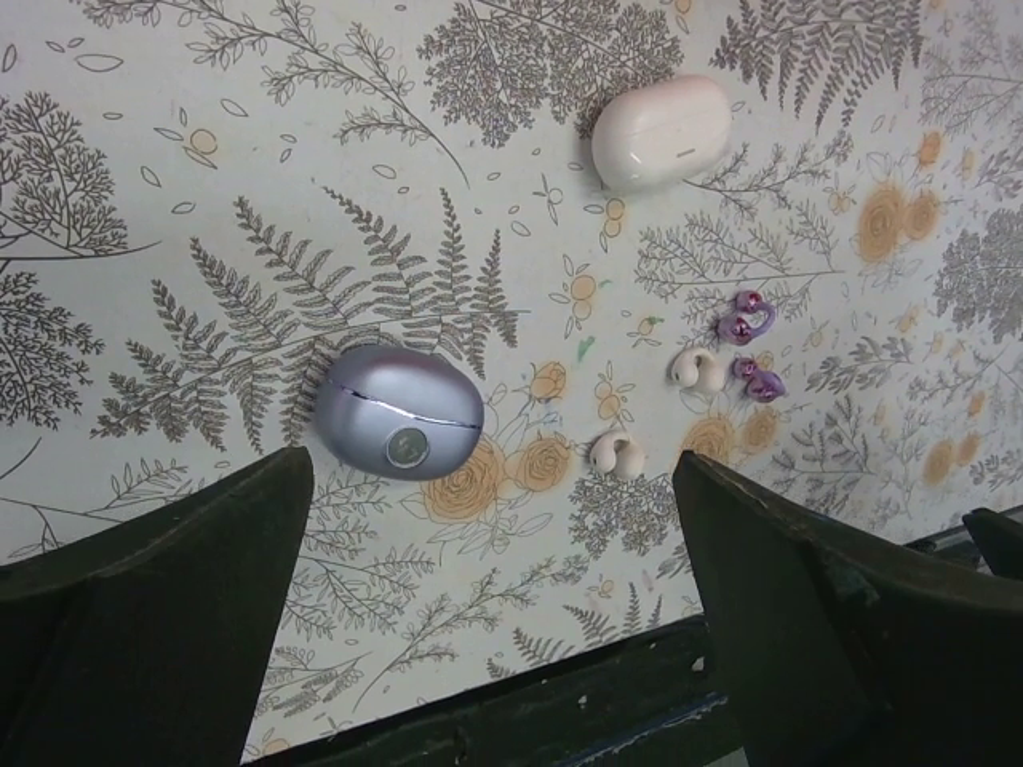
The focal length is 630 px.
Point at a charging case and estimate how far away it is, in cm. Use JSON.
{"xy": [662, 135], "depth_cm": 24.5}
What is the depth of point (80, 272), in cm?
18.7
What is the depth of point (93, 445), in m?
0.201
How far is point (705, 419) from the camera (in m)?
0.336
